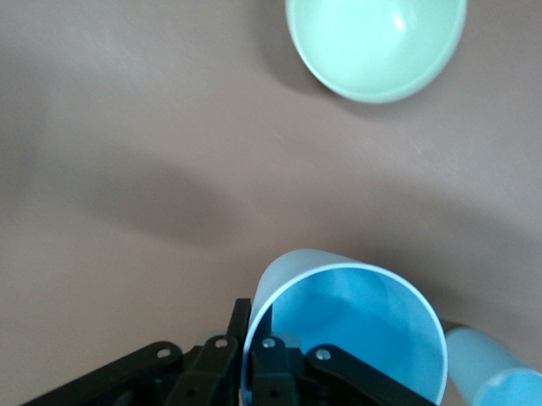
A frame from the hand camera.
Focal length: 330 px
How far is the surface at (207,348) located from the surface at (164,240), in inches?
about 9.3 inches

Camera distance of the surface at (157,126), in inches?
about 12.1 inches

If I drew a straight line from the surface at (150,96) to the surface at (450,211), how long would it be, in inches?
about 12.7 inches

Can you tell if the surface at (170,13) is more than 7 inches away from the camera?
yes

